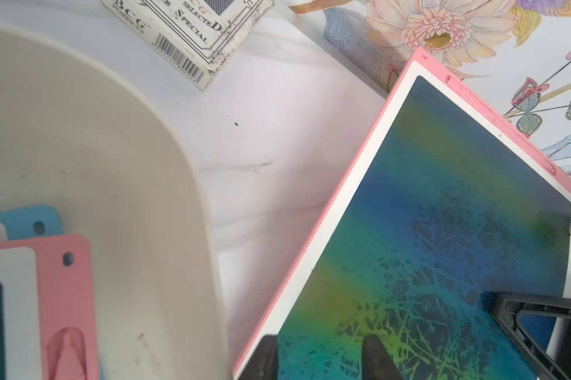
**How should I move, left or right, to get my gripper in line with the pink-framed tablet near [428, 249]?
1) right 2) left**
1

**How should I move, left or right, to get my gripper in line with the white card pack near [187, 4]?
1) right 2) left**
2

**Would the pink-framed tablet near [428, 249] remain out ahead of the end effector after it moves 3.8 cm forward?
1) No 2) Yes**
2

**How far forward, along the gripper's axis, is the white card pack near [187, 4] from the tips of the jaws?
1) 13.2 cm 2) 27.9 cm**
1

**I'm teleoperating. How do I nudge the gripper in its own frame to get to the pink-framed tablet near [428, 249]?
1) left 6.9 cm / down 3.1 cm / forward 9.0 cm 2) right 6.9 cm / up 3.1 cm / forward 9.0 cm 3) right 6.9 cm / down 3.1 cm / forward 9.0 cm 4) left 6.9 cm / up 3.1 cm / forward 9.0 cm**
3

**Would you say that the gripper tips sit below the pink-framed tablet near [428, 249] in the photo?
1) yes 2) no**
1

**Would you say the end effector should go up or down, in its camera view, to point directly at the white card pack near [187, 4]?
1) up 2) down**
1

